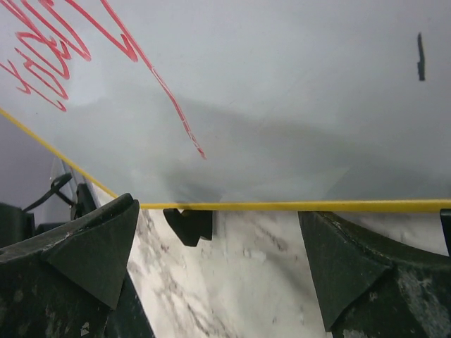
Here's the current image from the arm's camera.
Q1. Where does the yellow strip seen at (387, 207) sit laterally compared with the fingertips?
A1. Right 6.5cm

